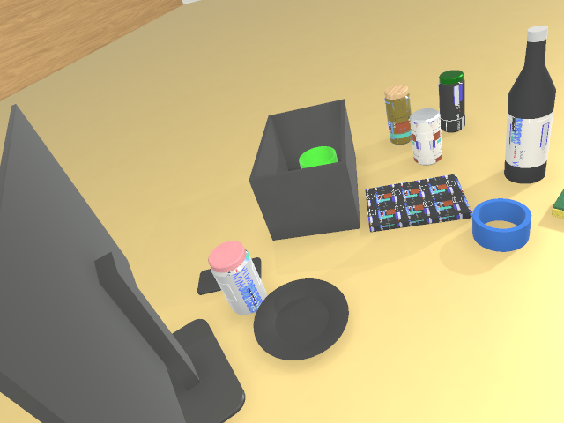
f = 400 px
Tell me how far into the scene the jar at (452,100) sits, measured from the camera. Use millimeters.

~1002 millimeters.

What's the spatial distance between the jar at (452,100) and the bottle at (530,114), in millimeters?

~276 millimeters.

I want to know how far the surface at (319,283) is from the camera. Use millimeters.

~764 millimeters.

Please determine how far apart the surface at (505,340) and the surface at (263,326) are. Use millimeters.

~385 millimeters.

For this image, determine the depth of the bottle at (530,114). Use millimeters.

~745 millimeters.

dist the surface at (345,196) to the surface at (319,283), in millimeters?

~186 millimeters.

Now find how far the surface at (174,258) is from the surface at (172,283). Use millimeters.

~85 millimeters.

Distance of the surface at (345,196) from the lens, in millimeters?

~822 millimeters.

